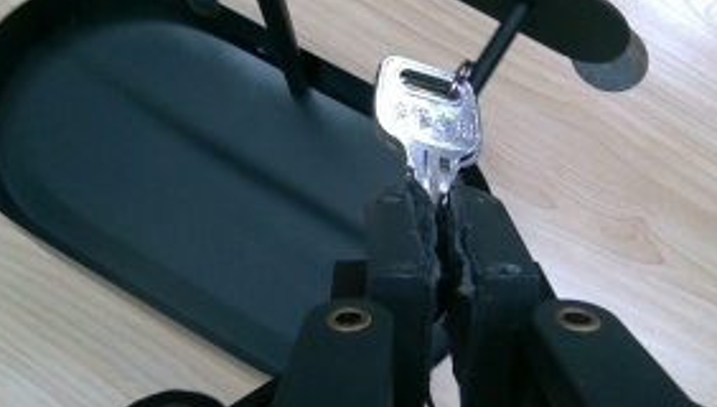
z offset pixel 504,156 from the peg seen at 504,39: 7 inches.
3D distance between the peg seen at 504,39 and pixel 265,176: 8 inches.
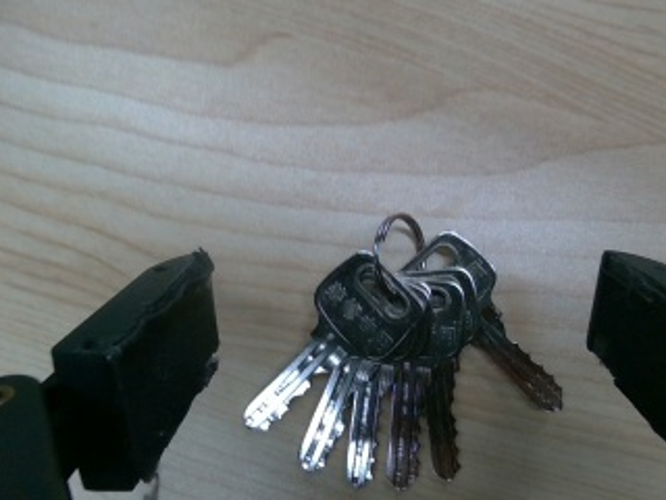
3D distance between pixel 30,34 and pixel 171,190: 2 inches.
